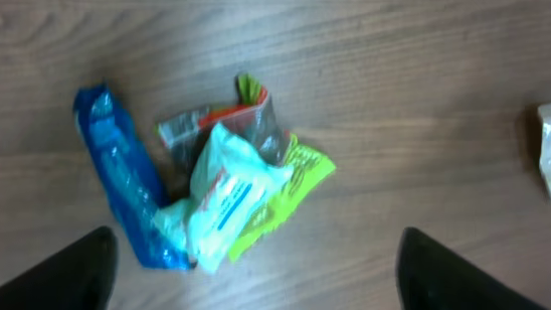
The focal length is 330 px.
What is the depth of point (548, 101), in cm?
39.4
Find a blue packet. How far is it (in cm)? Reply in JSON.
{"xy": [136, 193], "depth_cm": 28.4}
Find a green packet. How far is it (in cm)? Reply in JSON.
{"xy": [315, 167], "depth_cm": 33.6}
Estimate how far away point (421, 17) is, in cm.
34.4
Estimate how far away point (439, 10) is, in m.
0.346
